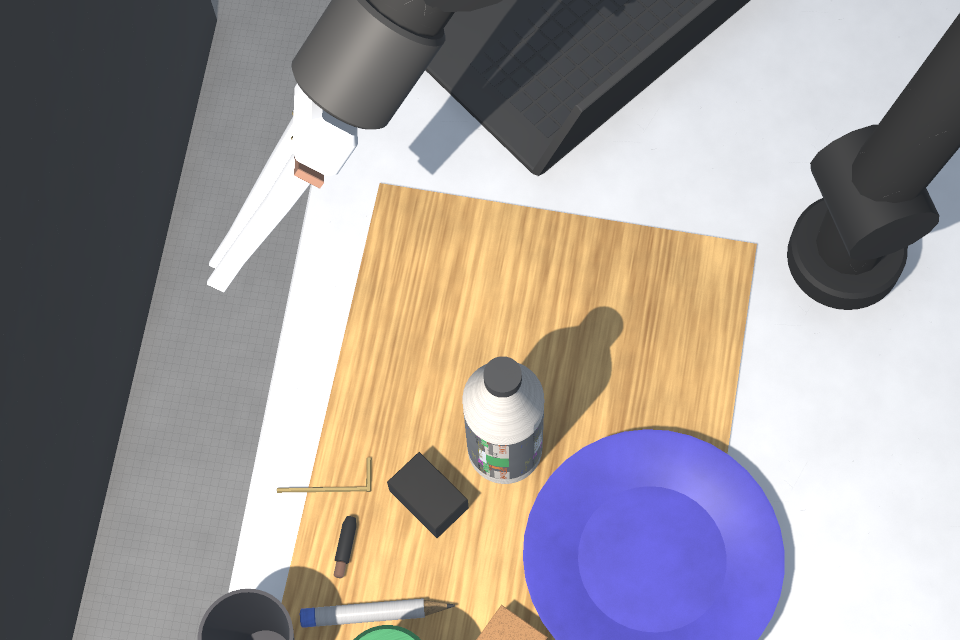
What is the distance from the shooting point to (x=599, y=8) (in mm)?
1619

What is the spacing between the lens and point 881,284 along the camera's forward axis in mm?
1482

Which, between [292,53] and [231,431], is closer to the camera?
[231,431]

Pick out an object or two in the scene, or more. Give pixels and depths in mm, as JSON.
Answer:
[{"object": "box", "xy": [428, 494], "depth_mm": 1422}, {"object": "plug", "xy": [344, 546], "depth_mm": 1426}]

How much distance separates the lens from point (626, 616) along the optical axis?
4.616 feet

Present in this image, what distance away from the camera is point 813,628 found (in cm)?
140.6

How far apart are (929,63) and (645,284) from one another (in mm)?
382

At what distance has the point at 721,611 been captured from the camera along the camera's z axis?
1.403 m

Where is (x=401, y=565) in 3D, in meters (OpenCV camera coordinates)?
(-0.069, 0.214, 1.432)

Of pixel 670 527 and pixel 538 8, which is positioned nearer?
pixel 670 527

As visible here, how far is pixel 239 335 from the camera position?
7.532 feet

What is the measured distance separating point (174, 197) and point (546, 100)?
3.069 feet

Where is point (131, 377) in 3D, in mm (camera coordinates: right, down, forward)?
(-482, 79, 2266)

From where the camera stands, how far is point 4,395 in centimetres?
178.6

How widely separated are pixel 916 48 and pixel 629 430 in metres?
0.489

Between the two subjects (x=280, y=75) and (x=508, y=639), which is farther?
(x=280, y=75)

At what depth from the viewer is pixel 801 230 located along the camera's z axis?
1.503 metres

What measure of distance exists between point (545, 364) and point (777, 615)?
30.2 cm
